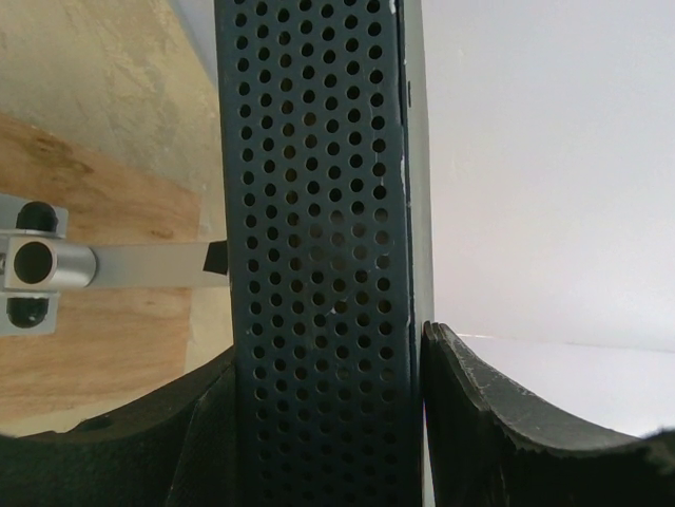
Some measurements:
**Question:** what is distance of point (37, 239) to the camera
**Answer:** Maybe 0.311 meters.

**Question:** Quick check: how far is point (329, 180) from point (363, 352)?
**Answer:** I get 0.038 meters.

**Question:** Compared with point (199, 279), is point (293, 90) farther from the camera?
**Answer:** Nope

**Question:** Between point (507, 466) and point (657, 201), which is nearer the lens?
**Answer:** Point (507, 466), I think.

